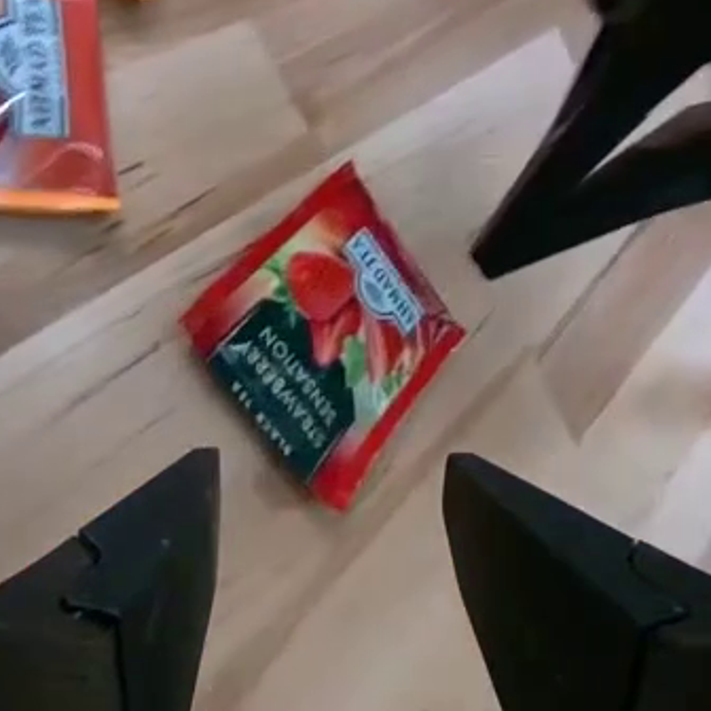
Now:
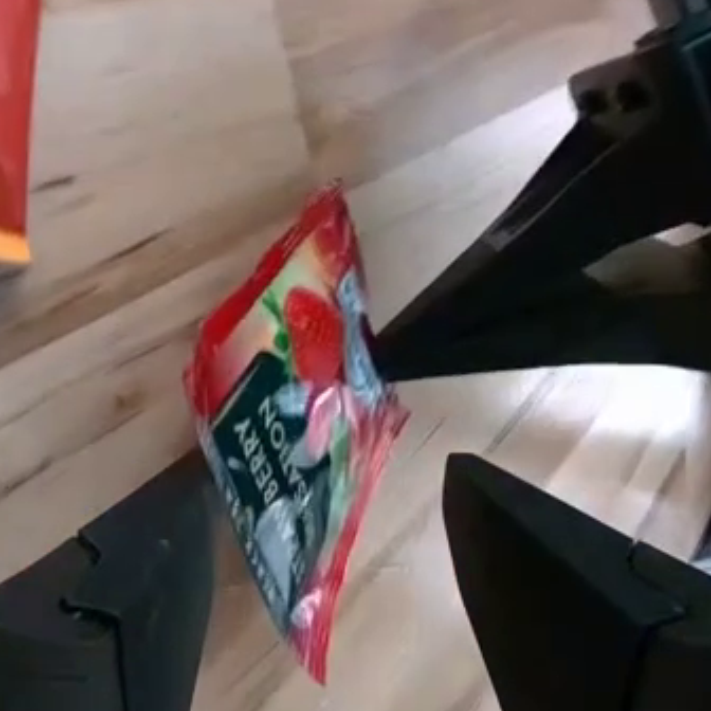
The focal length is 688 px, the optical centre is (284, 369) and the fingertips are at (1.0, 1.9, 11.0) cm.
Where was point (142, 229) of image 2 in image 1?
[195, 190]
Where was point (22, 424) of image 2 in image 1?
[136, 319]
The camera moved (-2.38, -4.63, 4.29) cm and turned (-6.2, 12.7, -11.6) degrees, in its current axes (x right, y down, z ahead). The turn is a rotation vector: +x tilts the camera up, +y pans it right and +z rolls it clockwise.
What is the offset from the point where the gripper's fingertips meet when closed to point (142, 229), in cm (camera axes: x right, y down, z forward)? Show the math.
Same point in image 1: (195, 190)
Lens distortion: small
With the camera's turn undone = (195, 190) rotated by (6.2, -12.7, 11.6) degrees = (77, 65)
Disparity in y = 65 - 229 = -164 px
Pixels from centre = 65 - 369 = -304 px
Depth = (focal length · move down - pixels from centre · move ahead) / disparity = (688 · (-4.63) - (-304) · 4.29) / (-164) = (-3185.44 - (-1304.16)) / (-164) = -1881.28 / (-164) = 11.5 cm
Right of the camera = (x - centre x) · depth / focal length = (142 - 284) · 11.5 / 688 = -2.4 cm
Down from the camera = (y - centre y) · depth / focal length = (229 - 369) · 11.5 / 688 = -2.3 cm
Offset = (right, down, depth) - fingertips = (-2.4, -2.3, 11.5) - (1.0, 1.9, 11.0) = (-3.4, -4.2, 0.5) cm
Between the fingers? no
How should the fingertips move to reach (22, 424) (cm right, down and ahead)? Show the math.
Same point in image 1: (136, 319)
Lens distortion: small
With the camera's turn undone = (136, 319) rotated by (6.2, -12.7, 11.6) degrees = (-15, 189)
Disparity in y = 189 - 424 = -235 px
Pixels from centre = 189 - 369 = -180 px
Depth = (focal length · move down - pixels from centre · move ahead) / disparity = (688 · (-4.63) - (-180) · 4.29) / (-235) = (-3185.44 - (-772.2)) / (-235) = -2413.24 / (-235) = 10.3 cm
Right of the camera = (x - centre x) · depth / focal length = (22 - 284) · 10.3 / 688 = -3.9 cm
Down from the camera = (y - centre y) · depth / focal length = (424 - 369) · 10.3 / 688 = 0.8 cm
Offset = (right, down, depth) - fingertips = (-3.9, 0.8, 10.3) - (1.0, 1.9, 11.0) = (-4.9, -1.1, -0.7) cm
Between the fingers? maybe
